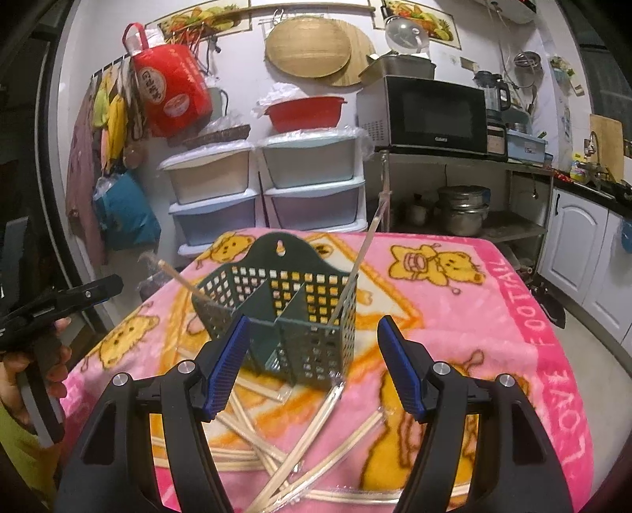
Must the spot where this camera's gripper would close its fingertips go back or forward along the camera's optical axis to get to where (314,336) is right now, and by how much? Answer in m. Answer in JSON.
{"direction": "forward", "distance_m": 0.080}

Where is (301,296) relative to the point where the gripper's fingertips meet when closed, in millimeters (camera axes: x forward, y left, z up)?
(139, 14, -5)

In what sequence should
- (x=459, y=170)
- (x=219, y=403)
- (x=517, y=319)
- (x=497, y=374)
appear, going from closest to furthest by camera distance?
1. (x=219, y=403)
2. (x=497, y=374)
3. (x=517, y=319)
4. (x=459, y=170)

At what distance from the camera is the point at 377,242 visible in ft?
1.979

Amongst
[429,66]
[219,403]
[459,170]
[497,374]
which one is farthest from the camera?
[459,170]

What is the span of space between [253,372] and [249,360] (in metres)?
0.026

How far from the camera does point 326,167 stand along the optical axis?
0.739m

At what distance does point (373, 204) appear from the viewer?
1100mm

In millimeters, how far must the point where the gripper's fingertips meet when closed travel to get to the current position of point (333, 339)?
83

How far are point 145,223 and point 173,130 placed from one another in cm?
44.9

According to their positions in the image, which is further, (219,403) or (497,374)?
(497,374)

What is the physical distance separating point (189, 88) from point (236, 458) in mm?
1048

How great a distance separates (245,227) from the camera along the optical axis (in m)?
0.839

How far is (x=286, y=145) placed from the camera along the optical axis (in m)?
0.668

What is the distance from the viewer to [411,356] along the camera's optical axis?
0.083m

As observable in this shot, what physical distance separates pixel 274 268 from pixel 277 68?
1033mm

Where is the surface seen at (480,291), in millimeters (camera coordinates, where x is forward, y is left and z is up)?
(370, -309, -60)

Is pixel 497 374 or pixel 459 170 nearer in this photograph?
pixel 497 374

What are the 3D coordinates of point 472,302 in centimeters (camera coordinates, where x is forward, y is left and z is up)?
(34.7, -27.3, -7.5)

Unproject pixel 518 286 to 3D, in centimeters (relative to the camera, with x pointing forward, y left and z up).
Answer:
(35.6, -41.3, -5.4)

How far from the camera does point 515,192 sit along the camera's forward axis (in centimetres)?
116.9

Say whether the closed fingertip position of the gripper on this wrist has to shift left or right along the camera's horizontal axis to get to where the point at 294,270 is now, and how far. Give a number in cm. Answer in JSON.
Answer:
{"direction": "left", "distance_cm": 2.3}

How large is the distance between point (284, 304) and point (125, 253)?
47.02 inches

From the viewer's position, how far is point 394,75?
60.0 centimetres

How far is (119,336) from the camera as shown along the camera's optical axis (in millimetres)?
343

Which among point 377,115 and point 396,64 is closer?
point 396,64

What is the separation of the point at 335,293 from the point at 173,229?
109.9cm
